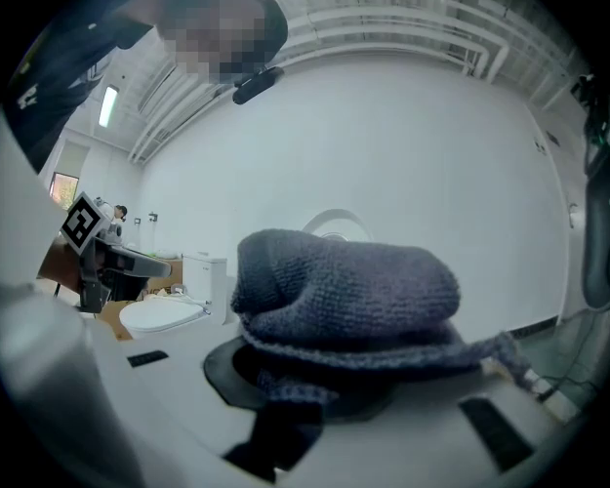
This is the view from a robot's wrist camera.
Q1. Need depth of the spot at pixel (x=259, y=141) from the camera.
A1. ~0.967 m

Q2. How far from the spot at pixel (x=351, y=211) is the spot at pixel (x=365, y=183)?
A2. ~0.187 m

Q3. Range to the spot at pixel (x=302, y=221)?
A3. ~0.790 m

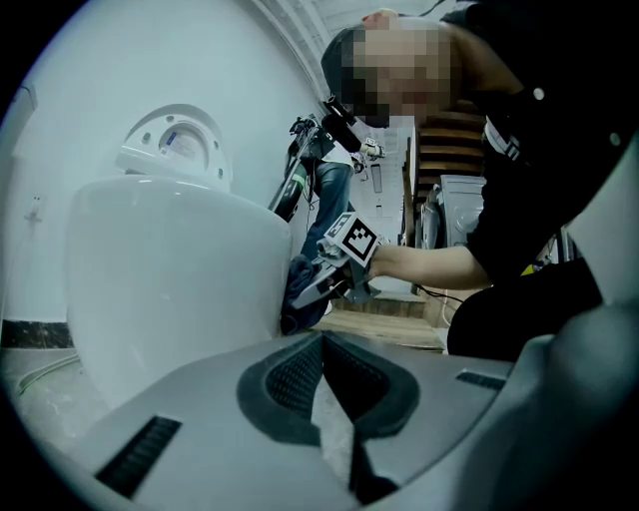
Q4. Need depth of the spot at pixel (x=193, y=180) from the camera.
A4. ~0.368 m

Q5. How far from the spot at pixel (x=311, y=279) is the spot at pixel (x=321, y=278)?
A5. ~0.020 m

Q6. Range to the spot at pixel (x=310, y=302)?
A6. ~0.223 m

